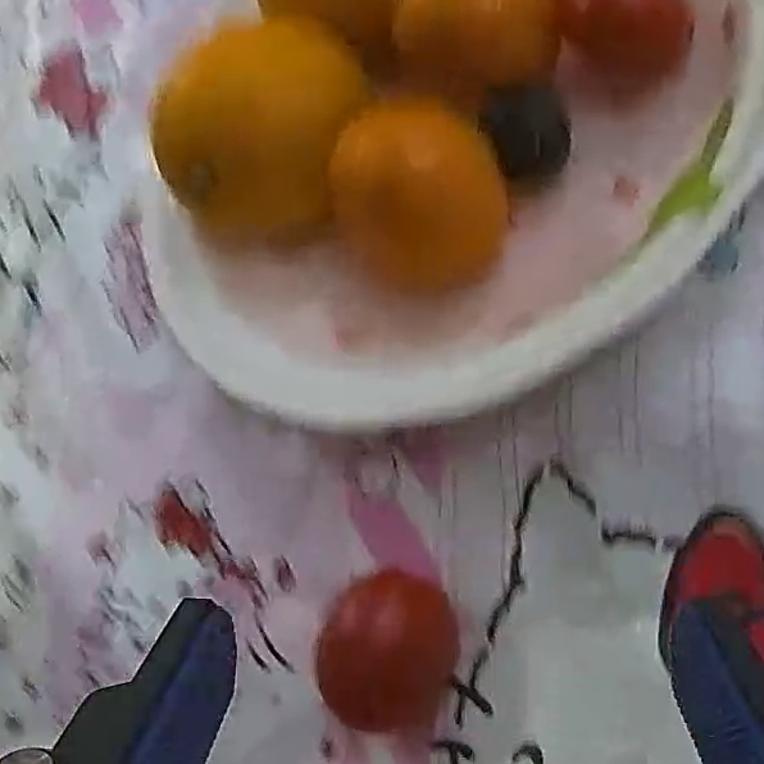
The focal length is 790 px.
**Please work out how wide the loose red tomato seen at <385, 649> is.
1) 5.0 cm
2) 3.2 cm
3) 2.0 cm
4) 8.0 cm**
2)

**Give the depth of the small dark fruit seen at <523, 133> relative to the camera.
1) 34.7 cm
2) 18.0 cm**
2)

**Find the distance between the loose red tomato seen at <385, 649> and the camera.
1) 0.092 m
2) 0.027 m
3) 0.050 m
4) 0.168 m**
4)

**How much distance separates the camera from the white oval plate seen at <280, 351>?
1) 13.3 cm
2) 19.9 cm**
2)

